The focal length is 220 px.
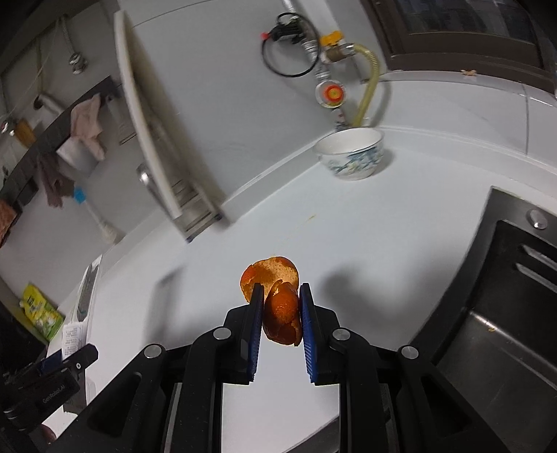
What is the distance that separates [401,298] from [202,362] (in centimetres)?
17.4

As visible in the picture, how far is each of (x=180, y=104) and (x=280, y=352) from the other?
355mm

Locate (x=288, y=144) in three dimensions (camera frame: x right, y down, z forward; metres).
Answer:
(0.018, -0.158, 0.412)

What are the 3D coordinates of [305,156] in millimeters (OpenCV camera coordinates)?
(52, -139, 427)

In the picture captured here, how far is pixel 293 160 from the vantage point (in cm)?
41.7

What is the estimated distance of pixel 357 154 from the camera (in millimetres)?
292

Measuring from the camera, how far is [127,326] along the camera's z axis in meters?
0.283

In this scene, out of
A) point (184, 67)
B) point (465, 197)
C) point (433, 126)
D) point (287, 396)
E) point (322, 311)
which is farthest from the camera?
point (433, 126)

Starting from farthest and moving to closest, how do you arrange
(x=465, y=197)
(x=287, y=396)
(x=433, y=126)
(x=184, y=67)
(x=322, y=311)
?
(x=433, y=126) → (x=184, y=67) → (x=465, y=197) → (x=287, y=396) → (x=322, y=311)

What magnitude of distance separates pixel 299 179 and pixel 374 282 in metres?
0.270

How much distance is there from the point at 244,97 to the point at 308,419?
0.431 m

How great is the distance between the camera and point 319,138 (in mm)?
443

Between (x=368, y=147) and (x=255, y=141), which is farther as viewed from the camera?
(x=255, y=141)

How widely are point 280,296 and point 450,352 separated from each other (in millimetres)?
145

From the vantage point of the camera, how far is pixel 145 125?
0.247 meters

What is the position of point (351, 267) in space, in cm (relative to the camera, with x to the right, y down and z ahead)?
(7.6, 4.1, 22.0)

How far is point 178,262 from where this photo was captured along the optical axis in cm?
36.5

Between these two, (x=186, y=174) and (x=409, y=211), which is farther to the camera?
(x=186, y=174)

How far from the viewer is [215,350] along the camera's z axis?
6.4cm

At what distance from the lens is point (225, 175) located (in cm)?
36.9

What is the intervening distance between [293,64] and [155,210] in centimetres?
49.4

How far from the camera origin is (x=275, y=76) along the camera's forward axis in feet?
1.140

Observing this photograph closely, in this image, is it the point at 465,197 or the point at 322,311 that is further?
the point at 465,197
